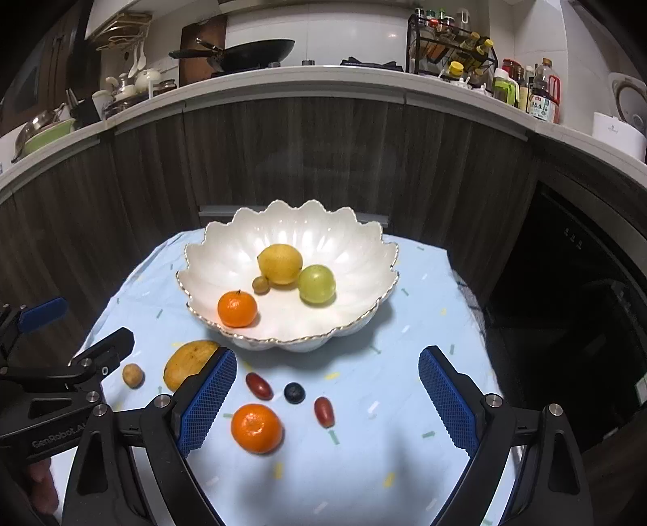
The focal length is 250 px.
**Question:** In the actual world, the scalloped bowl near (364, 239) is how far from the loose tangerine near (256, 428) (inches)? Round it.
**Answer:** Roughly 12 inches.

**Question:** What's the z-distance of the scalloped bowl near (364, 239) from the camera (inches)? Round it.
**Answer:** Roughly 15 inches.

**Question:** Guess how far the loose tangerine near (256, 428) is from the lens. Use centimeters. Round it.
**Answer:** Roughly 17 centimeters.

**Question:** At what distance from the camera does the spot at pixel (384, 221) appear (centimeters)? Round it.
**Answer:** Roughly 67 centimeters.

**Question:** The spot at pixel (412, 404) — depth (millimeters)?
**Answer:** Roughly 220 millimeters.

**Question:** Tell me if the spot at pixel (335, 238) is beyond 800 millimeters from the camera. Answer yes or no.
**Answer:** No.

